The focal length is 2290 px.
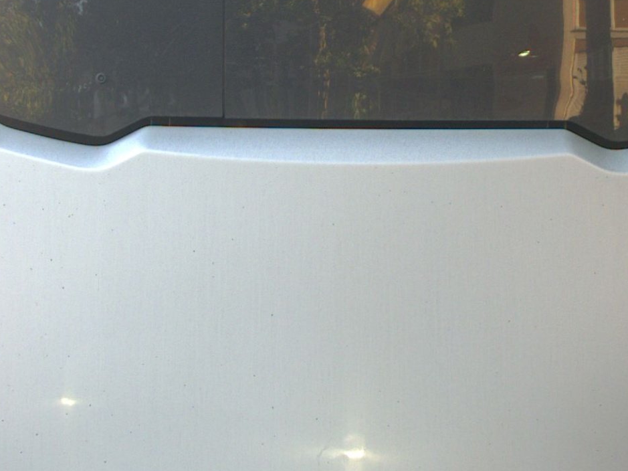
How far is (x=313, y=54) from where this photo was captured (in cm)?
586

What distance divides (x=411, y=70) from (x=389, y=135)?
7.0 inches

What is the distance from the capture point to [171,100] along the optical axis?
19.2 feet

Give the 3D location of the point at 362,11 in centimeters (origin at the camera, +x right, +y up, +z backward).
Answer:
(12, 57, -586)

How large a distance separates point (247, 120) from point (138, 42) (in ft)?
1.11

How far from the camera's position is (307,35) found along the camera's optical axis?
19.4ft

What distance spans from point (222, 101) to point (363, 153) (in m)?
0.39

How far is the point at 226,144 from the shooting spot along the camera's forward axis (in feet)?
19.5

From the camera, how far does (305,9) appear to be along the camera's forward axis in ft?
19.0

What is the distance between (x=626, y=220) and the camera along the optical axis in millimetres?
5872

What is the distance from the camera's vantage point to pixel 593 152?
19.4 feet

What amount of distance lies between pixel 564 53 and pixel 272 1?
29.7 inches

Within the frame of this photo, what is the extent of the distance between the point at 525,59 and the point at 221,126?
2.59 ft

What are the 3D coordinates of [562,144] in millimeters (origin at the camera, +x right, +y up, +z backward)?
(633, 230, -5878)

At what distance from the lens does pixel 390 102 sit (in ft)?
19.3

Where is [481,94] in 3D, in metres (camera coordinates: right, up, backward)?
(0.43, 0.35, -5.86)

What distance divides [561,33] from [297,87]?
0.68 metres

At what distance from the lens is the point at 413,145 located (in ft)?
19.3
